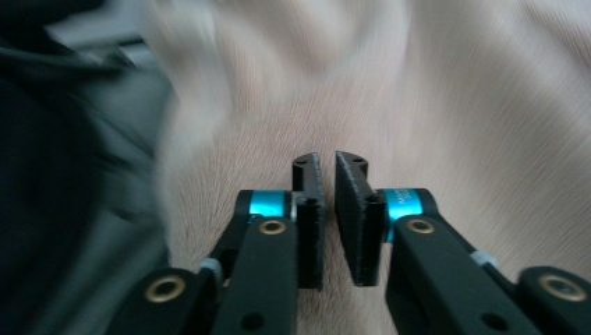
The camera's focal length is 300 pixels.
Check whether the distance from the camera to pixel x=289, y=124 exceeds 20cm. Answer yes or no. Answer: no
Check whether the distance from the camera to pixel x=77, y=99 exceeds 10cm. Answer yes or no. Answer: yes
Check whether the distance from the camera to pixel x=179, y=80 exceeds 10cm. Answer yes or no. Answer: yes
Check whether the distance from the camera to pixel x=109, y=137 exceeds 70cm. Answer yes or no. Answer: no
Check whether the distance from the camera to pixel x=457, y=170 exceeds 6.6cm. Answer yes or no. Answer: yes
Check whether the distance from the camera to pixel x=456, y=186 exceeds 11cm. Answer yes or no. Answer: yes
